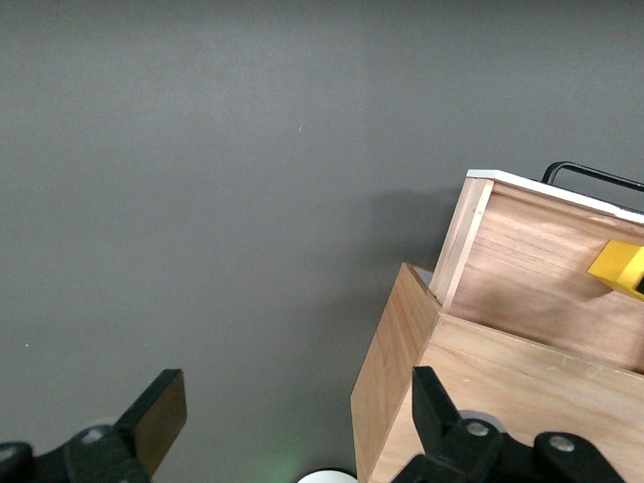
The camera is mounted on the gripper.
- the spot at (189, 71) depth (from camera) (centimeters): 54.7
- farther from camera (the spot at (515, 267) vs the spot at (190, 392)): spot at (190, 392)
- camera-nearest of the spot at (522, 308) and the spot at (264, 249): spot at (522, 308)
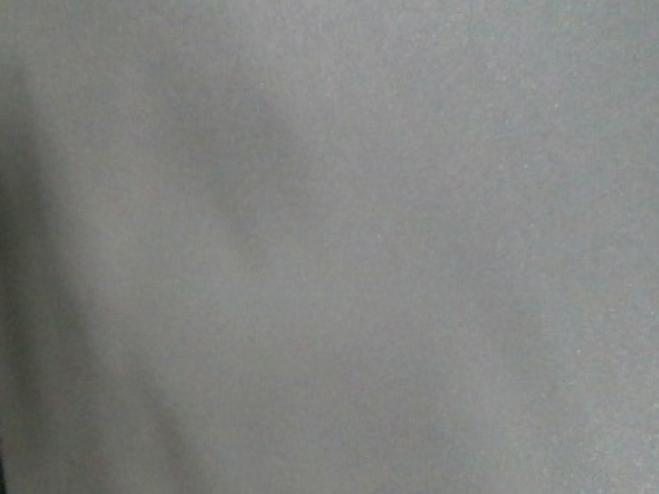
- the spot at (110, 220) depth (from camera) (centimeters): 27.7
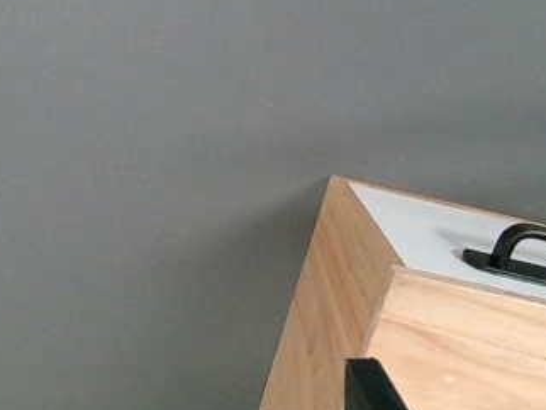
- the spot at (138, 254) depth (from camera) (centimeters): 61.5
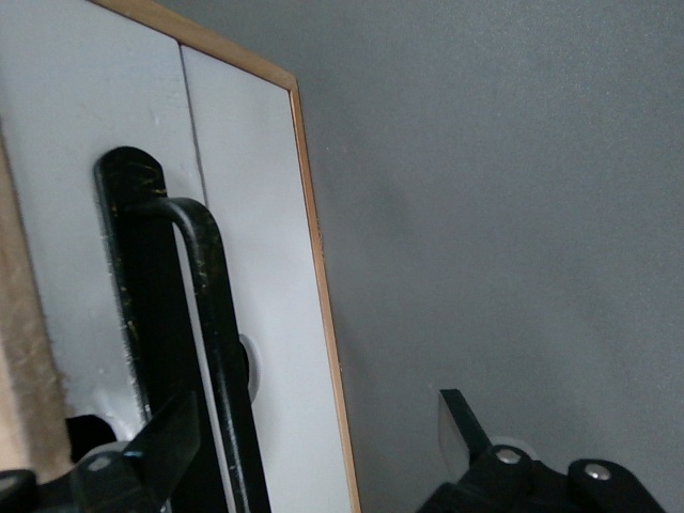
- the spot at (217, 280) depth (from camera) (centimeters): 15.0
